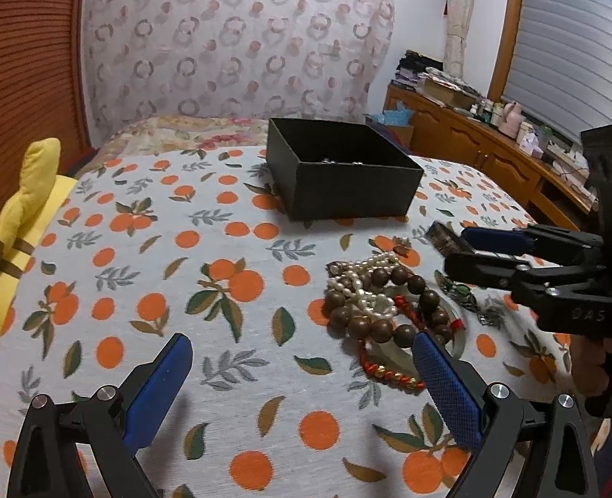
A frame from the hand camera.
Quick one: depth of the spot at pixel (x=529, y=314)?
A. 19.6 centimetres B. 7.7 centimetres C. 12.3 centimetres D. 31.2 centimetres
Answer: A
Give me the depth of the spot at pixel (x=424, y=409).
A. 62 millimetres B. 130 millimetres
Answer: B
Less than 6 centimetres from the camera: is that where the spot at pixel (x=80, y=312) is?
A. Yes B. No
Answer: B
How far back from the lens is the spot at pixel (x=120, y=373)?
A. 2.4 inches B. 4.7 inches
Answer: B
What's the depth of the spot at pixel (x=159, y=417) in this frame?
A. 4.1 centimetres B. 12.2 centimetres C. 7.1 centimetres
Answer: C
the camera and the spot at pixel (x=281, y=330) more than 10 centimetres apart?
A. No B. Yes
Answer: B
